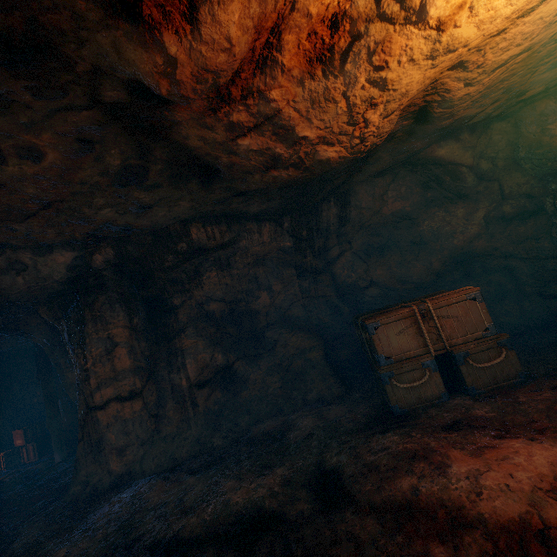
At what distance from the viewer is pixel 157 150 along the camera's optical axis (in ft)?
13.8

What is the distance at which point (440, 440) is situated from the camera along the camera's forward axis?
359 centimetres

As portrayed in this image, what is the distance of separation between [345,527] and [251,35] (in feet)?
16.3

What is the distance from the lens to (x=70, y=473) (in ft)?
25.3

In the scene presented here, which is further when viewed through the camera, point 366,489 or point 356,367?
point 356,367

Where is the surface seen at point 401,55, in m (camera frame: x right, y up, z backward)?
(1.38, 2.50, -3.12)

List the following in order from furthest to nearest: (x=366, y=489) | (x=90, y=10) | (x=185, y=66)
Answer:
(x=366, y=489) > (x=185, y=66) > (x=90, y=10)

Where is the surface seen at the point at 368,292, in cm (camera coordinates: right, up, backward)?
(298, -48, -922)

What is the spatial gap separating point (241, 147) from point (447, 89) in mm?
3241

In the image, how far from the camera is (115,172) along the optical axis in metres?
4.39

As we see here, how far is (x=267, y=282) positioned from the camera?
9.11 m

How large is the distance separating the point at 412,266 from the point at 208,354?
21.0 feet

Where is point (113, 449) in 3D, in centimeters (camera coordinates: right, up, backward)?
(-338, -351, -571)

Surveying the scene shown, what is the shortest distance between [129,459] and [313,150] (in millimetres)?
6930

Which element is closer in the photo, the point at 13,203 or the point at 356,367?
the point at 13,203

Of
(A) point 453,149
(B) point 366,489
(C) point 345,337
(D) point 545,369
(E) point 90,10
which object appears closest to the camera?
(E) point 90,10

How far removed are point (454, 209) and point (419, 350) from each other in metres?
4.95

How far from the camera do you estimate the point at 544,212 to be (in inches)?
276

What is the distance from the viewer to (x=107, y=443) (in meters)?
5.73

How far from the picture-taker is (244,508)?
3590 millimetres

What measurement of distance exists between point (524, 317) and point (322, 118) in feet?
24.6

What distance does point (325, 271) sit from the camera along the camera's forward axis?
29.6 ft

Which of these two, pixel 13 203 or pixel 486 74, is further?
pixel 13 203
